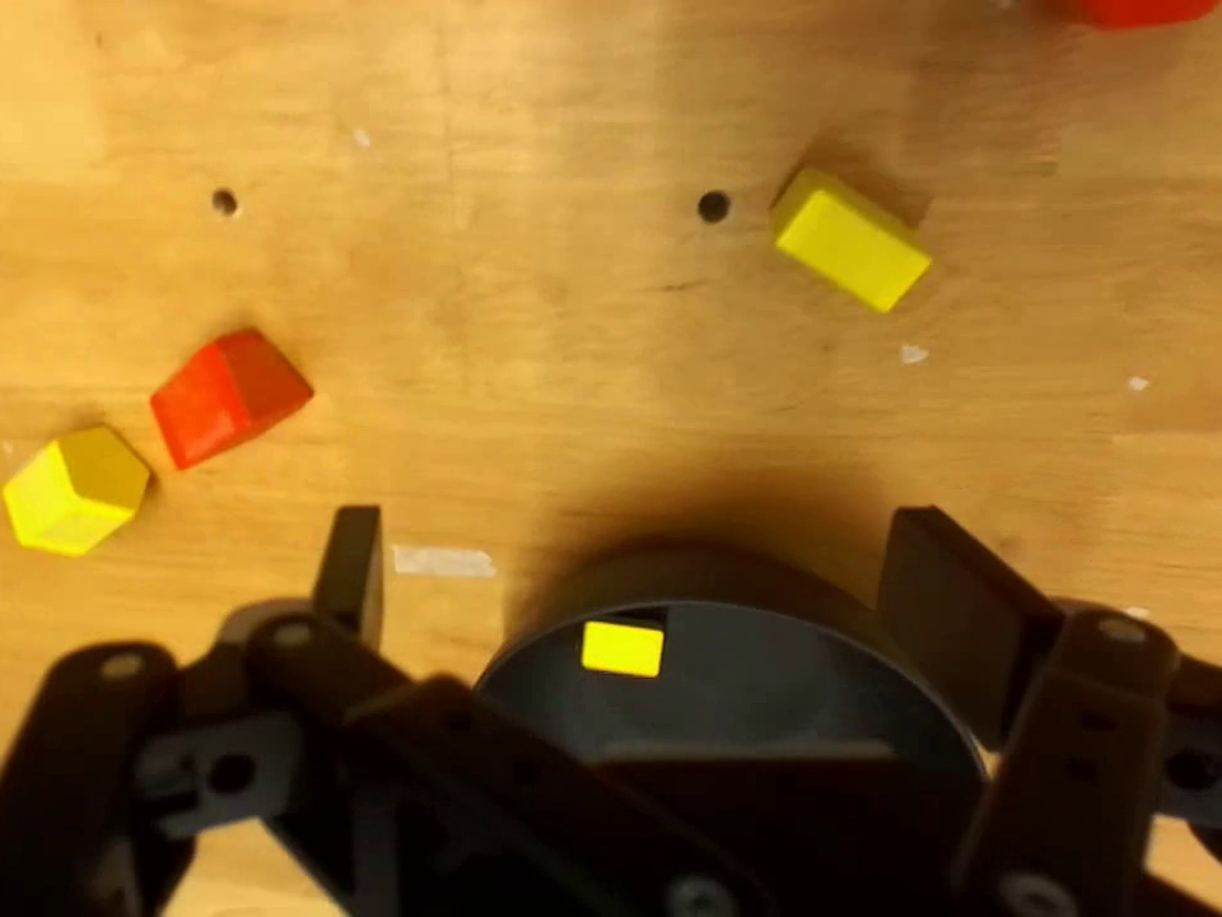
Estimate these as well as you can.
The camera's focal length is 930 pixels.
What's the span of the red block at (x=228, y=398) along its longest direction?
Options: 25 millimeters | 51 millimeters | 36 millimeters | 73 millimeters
51 millimeters
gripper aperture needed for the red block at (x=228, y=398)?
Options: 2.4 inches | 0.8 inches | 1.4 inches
1.4 inches
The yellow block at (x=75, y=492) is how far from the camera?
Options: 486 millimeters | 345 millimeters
345 millimeters
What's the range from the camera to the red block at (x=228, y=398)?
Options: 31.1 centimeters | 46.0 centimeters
31.1 centimeters
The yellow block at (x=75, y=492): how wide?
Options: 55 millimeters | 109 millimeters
55 millimeters
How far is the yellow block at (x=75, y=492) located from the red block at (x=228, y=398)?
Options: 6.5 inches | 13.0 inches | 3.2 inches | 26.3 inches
3.2 inches
